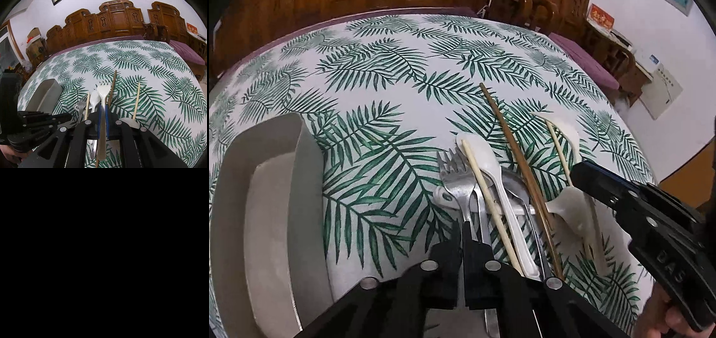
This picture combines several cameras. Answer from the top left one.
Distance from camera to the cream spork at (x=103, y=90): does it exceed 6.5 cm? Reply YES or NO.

YES

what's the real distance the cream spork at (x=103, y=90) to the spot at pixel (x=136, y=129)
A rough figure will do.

8 cm

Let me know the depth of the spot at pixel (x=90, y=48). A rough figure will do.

55 cm

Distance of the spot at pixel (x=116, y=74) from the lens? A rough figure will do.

27 cm

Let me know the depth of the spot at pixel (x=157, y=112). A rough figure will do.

15 cm

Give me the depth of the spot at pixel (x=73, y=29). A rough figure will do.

110 cm

